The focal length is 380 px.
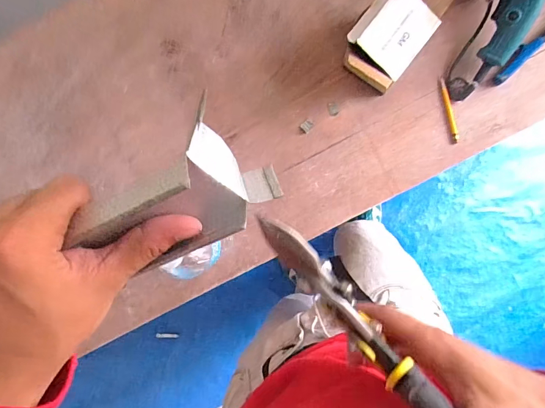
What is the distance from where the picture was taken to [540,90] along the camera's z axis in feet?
2.15

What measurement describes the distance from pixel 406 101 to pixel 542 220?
1.06 metres

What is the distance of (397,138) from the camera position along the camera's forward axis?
68.2cm

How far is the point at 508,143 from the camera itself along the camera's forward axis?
4.485 ft

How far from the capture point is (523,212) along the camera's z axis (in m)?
1.38

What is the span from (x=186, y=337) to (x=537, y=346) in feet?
4.47

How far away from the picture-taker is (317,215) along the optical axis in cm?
69.0

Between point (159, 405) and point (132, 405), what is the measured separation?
11.6cm

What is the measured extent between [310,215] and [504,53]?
430 millimetres

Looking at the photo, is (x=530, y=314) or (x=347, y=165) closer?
(x=347, y=165)

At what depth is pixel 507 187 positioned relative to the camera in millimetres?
1376

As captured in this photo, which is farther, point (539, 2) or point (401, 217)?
point (401, 217)

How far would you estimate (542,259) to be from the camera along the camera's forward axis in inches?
54.25

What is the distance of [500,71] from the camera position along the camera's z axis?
64.8 cm

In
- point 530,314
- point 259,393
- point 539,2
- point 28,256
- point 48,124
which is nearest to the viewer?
point 28,256

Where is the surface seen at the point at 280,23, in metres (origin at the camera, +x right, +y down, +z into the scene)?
(0.015, -0.333, 0.689)

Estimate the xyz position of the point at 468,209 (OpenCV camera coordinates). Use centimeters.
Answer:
(73.5, 1.9, 139.3)

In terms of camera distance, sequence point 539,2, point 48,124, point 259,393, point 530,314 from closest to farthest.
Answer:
point 259,393, point 539,2, point 48,124, point 530,314

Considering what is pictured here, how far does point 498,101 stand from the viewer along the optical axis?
660 mm

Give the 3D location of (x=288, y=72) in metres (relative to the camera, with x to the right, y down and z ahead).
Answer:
(0.030, -0.243, 0.689)

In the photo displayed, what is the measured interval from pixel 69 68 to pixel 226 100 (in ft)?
0.99

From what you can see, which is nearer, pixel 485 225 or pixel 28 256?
pixel 28 256

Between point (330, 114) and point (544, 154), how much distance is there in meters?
1.10
